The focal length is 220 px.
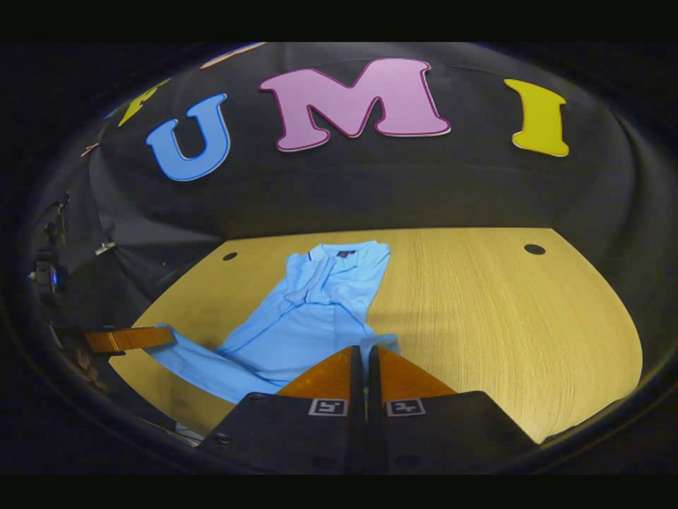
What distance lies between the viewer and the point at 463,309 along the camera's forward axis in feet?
1.00

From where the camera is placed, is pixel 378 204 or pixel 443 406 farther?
pixel 378 204

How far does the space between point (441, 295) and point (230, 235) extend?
0.79 m

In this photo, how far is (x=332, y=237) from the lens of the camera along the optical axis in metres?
0.65

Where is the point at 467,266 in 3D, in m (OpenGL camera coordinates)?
(0.277, -0.026, -0.404)

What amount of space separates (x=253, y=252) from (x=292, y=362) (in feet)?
1.57

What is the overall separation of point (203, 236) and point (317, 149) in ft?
2.12

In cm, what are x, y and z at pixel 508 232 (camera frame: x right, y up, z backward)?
(50.7, 9.0, -48.7)

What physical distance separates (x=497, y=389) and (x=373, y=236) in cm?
53.9

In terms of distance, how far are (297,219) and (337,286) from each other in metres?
0.34

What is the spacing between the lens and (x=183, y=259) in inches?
27.78

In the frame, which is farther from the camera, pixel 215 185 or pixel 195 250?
pixel 195 250

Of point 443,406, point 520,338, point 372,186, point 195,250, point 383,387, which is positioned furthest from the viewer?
point 195,250

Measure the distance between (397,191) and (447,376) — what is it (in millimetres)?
483

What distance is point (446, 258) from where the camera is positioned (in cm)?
45.0

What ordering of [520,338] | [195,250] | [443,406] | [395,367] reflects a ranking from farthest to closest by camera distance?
1. [195,250]
2. [520,338]
3. [395,367]
4. [443,406]

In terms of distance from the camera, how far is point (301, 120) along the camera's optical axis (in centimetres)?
38.7

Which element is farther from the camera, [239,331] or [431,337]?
[239,331]

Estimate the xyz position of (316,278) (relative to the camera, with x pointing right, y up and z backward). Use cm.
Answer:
(-5.0, -5.7, -45.9)

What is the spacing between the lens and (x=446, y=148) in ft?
1.24

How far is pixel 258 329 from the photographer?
0.35 meters

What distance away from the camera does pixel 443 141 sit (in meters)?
0.37

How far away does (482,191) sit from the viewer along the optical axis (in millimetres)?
440
